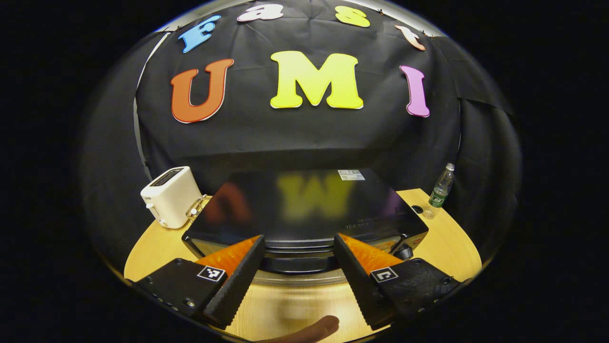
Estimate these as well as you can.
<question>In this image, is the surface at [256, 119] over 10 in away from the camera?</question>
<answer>Yep</answer>
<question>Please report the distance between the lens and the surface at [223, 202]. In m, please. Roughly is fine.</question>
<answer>0.19 m</answer>
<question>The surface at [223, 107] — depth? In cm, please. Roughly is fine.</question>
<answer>42 cm</answer>
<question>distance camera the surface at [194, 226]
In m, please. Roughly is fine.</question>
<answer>0.14 m</answer>
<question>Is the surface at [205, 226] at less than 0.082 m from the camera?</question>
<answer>Nope</answer>
